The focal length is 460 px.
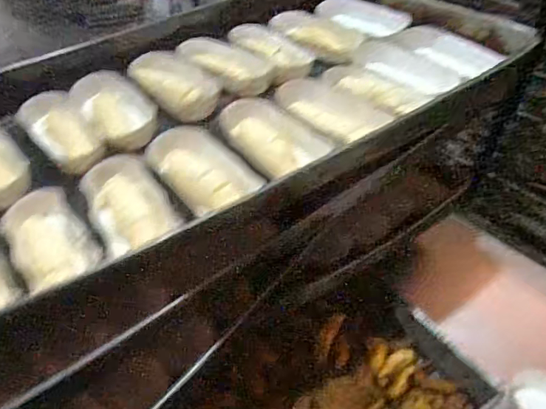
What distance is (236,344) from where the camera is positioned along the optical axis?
21.56 inches

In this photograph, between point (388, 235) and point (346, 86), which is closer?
point (346, 86)

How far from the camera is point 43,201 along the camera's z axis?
0.447 m

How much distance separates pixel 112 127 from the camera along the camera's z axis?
0.532 m

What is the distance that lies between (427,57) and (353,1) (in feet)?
0.702

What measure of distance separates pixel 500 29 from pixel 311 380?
0.494 meters

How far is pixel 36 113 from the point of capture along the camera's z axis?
0.547 m

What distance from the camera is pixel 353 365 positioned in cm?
62.2

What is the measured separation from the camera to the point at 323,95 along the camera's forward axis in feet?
1.940

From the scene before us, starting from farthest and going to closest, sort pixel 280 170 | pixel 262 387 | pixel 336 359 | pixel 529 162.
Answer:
pixel 529 162, pixel 336 359, pixel 262 387, pixel 280 170

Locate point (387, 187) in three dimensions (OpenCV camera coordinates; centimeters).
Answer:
(14.8, -2.2, 65.3)

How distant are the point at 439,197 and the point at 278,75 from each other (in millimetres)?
289

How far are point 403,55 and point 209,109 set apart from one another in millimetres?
268

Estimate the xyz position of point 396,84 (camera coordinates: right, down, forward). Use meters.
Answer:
(0.144, -0.146, 0.599)

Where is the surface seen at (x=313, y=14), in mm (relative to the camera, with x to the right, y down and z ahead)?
(59, -303, 763)

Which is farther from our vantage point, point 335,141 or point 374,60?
point 374,60

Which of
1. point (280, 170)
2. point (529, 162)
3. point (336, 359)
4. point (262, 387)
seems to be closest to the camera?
point (280, 170)

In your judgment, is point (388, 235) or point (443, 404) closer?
point (443, 404)

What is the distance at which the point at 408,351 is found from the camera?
0.615m

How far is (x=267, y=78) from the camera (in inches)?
24.46

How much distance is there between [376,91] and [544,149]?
1437 mm

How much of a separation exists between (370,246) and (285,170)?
0.783 ft

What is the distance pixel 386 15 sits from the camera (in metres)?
0.778
